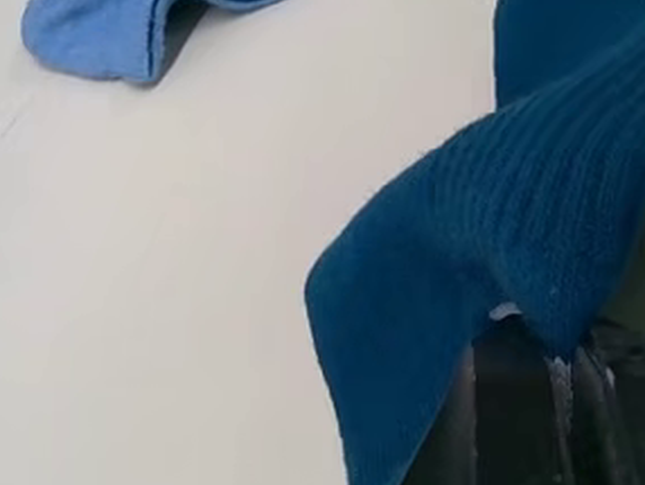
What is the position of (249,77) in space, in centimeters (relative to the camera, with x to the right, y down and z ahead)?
(-1.9, -4.4, 24.6)

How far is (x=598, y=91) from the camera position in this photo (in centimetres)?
10.9

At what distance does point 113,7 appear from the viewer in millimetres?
300

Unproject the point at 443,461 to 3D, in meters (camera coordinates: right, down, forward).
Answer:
(0.009, 0.017, 0.068)

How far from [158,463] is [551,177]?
0.368ft

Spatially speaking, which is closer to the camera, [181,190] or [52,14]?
[181,190]

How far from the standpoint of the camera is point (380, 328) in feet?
0.407

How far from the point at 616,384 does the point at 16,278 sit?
0.198 meters

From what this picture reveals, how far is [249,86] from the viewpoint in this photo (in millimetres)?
244

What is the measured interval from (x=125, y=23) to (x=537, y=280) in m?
0.232

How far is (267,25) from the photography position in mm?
258

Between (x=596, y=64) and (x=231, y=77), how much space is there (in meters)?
0.143

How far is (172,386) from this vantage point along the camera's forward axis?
188 mm

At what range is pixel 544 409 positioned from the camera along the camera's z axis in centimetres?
7.1

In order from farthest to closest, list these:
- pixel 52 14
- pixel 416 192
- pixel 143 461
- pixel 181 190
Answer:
pixel 52 14 > pixel 181 190 > pixel 143 461 > pixel 416 192

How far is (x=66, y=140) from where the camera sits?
0.273 metres

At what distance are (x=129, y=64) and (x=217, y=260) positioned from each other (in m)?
0.091

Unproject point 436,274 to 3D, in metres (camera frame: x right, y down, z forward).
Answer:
(0.014, 0.004, 0.111)

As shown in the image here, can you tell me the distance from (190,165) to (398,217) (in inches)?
4.90

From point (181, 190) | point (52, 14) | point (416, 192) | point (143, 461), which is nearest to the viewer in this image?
point (416, 192)

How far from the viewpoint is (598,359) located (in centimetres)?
7.5

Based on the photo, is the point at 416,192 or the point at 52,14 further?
the point at 52,14

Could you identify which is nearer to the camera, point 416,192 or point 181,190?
point 416,192
